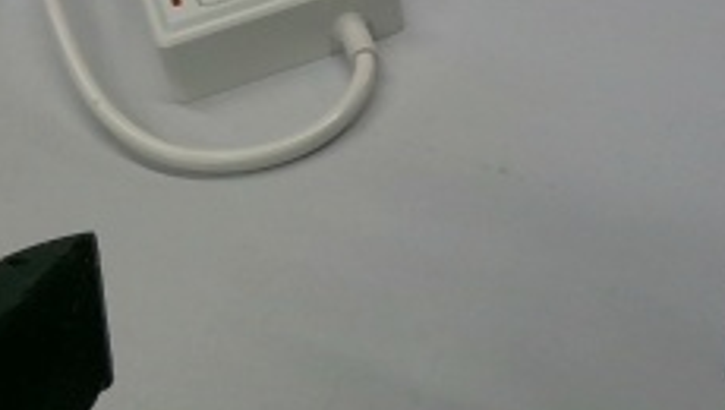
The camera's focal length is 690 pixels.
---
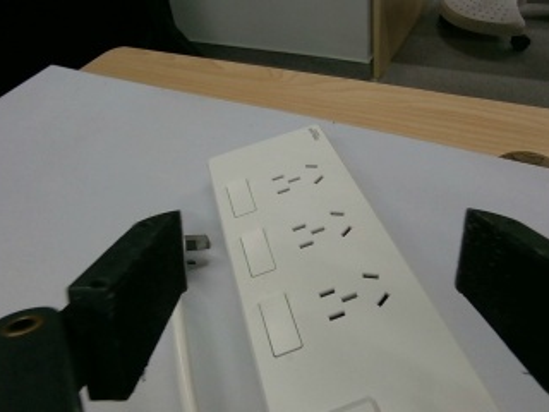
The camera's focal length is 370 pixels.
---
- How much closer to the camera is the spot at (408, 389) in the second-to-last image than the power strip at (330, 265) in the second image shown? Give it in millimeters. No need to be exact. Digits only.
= 33
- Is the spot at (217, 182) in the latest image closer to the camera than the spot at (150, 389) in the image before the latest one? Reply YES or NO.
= NO
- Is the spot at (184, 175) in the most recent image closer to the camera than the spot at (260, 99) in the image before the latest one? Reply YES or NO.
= NO
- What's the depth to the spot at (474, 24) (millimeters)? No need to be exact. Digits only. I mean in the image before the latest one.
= 249
